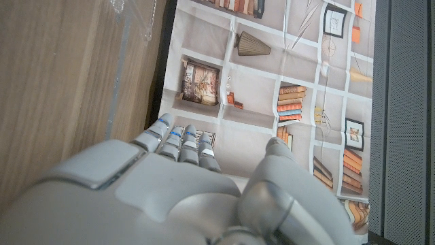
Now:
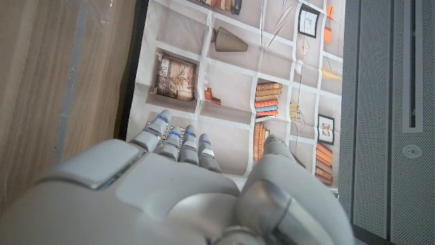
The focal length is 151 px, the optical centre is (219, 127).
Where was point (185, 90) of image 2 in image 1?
[209, 94]
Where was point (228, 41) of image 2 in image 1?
[251, 45]
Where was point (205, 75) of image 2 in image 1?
[228, 80]
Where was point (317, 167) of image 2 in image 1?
[344, 174]
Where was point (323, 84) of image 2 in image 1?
[351, 86]
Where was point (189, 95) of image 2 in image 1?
[213, 100]
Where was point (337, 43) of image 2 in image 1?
[366, 43]
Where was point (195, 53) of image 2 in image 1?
[218, 58]
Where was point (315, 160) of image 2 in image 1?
[342, 167]
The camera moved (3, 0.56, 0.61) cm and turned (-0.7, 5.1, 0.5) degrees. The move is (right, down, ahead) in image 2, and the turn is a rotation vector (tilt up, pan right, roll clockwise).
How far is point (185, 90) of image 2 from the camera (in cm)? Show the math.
In image 1: (209, 94)
Lens distortion: small
Corrected for the turn = (209, 94) rotated by (0.7, -5.1, -0.5) degrees = (195, 92)
Disparity in x = 195 - 185 = 10 px
Pixels from centre = 195 - 219 = -24 px
Depth = (focal length * move right - pixels from centre * move ahead) / disparity = (151 * 3 - (-24) * 0.61) / 10 = (453 - (-14.64)) / 10 = 467.64 / 10 = 46.8 cm
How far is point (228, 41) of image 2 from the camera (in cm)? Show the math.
In image 1: (251, 45)
Lens distortion: small, but non-square pixels can throw off triangulation
Estimated depth: about 52.8 cm
